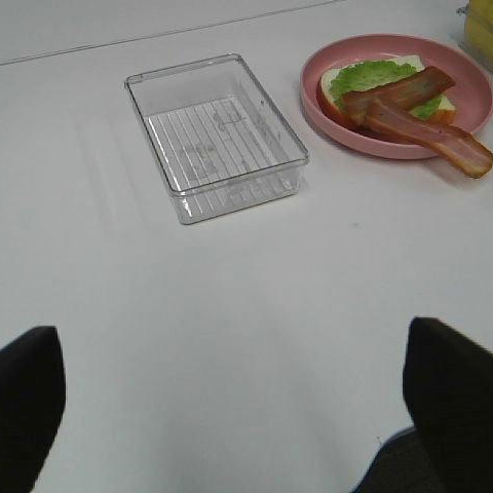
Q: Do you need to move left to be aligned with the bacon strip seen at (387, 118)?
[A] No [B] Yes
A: [A] No
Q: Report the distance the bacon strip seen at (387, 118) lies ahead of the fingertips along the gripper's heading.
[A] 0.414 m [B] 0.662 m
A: [A] 0.414 m
